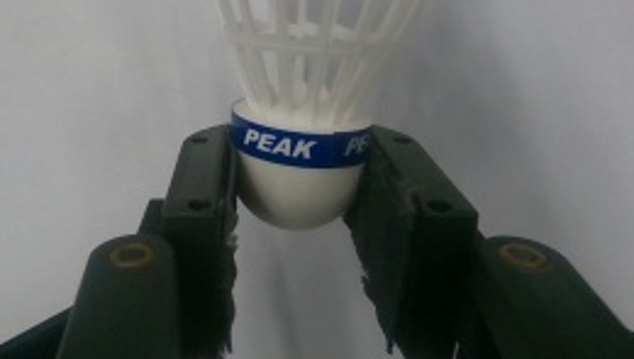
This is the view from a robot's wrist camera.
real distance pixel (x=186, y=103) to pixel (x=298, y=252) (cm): 5.2
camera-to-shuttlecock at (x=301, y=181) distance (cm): 8.8
